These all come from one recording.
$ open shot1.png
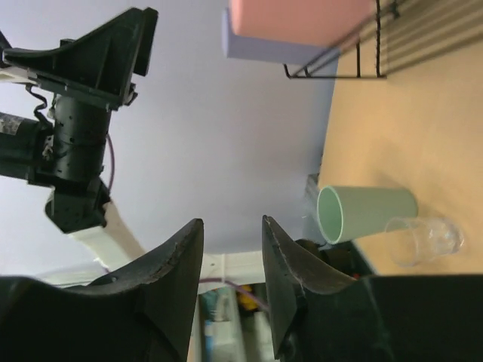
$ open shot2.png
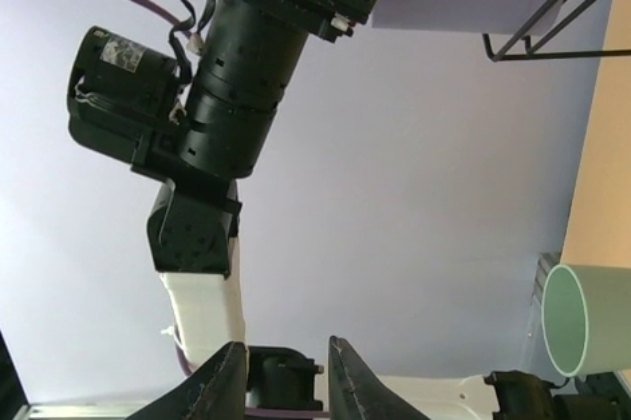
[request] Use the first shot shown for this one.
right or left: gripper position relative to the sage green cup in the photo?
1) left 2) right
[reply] 1
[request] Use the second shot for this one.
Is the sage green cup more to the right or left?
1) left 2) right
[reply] 2
